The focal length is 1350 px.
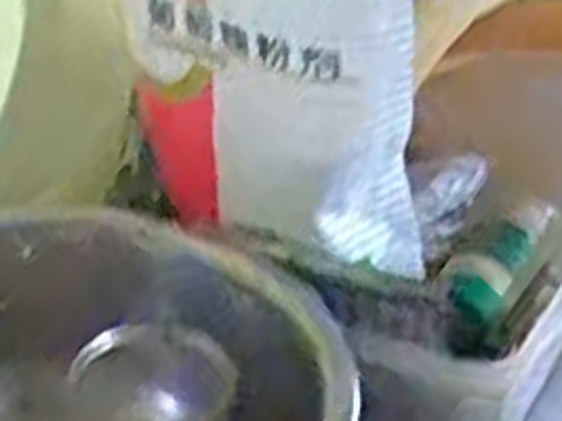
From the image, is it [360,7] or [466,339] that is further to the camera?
[466,339]

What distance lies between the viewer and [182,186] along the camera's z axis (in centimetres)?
59.1

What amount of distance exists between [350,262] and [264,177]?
4.9 cm

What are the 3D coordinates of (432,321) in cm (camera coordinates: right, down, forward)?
(5.9, 4.3, 53.3)

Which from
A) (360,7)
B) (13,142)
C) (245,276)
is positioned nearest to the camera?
(360,7)

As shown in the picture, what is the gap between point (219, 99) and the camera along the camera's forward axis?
54.7 cm

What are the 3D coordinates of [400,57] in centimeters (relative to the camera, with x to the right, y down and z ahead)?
(4.4, -5.6, 49.8)

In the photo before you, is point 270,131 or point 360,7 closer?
point 360,7

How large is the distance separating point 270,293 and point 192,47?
105 mm

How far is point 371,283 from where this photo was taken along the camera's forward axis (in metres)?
0.537

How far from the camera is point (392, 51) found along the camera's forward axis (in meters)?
0.495

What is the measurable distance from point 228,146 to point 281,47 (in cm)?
6.4

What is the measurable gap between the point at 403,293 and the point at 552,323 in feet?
0.252

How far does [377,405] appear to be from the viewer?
56.5 centimetres

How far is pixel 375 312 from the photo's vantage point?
544mm

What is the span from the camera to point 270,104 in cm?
52.4

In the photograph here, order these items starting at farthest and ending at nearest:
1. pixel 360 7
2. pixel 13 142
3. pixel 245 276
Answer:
pixel 13 142
pixel 245 276
pixel 360 7

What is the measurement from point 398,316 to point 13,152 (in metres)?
0.278

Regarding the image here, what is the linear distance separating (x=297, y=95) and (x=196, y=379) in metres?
0.117

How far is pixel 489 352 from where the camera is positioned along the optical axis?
0.556 metres

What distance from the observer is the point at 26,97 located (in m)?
0.718

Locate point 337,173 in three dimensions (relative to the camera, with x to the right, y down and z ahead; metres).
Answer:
(0.022, -0.014, 0.527)
